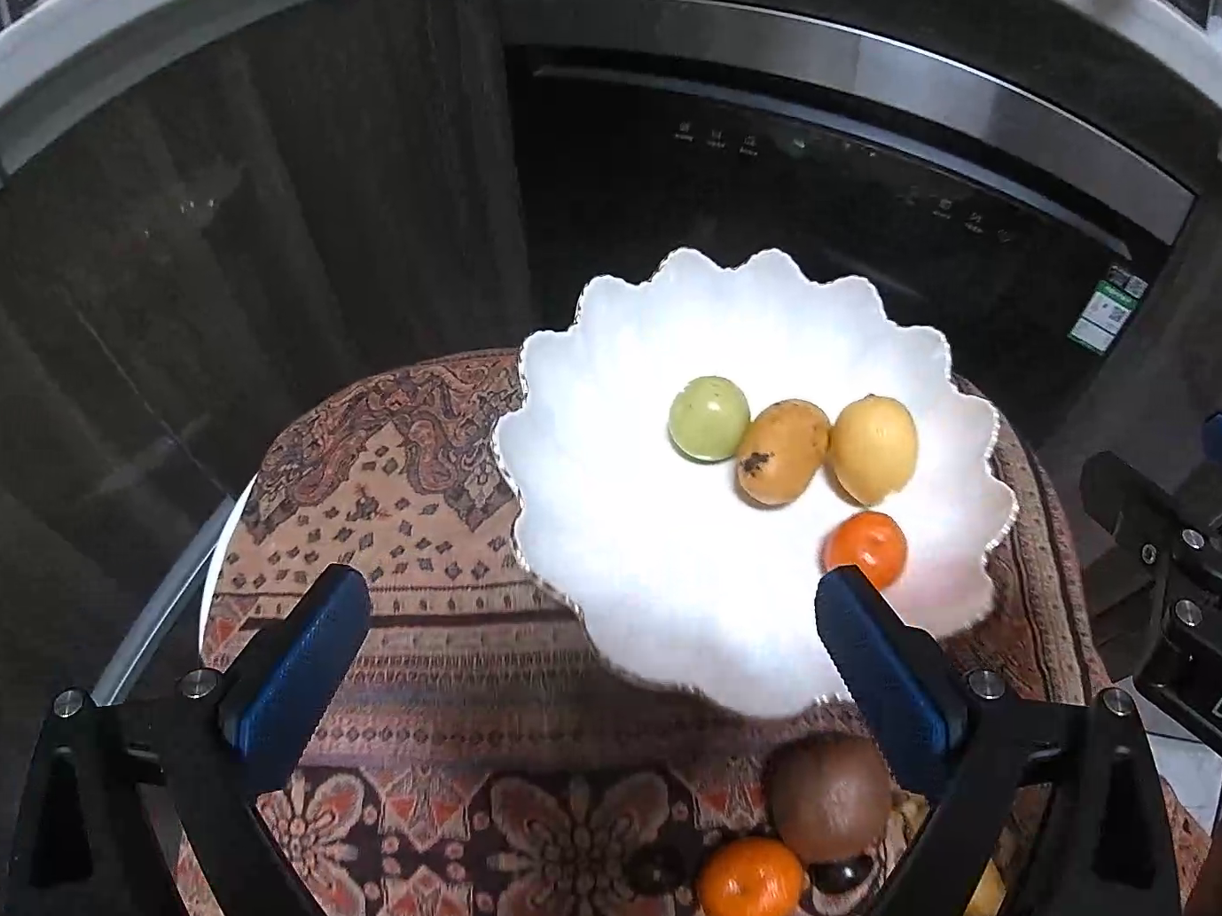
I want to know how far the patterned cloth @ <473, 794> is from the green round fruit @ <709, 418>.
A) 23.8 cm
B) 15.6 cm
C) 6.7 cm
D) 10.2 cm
A)
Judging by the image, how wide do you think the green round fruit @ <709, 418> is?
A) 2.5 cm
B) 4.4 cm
B)
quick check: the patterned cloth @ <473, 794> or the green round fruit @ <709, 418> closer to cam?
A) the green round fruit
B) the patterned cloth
B)
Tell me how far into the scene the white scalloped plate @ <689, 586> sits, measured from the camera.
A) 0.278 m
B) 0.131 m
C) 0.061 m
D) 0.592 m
A)
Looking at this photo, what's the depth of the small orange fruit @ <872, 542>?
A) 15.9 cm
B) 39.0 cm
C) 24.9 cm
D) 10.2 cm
C)
